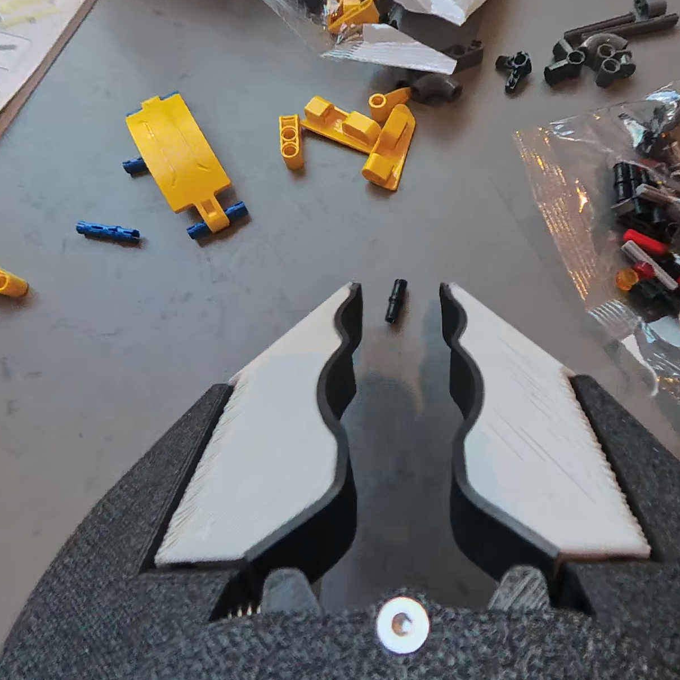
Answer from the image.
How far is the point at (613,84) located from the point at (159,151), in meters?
0.188
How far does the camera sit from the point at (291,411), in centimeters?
8.9
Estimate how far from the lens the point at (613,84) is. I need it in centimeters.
17.7
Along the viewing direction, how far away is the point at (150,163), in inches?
7.2
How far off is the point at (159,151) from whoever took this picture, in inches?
7.3
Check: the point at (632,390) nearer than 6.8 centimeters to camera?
No.
